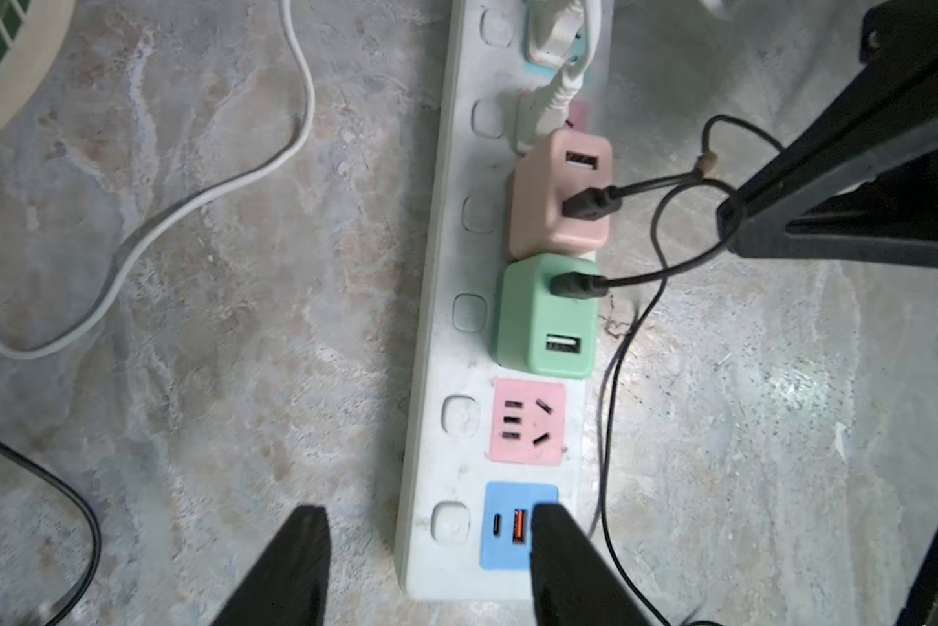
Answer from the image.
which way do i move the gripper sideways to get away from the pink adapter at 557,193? left
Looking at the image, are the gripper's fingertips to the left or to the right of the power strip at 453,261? left
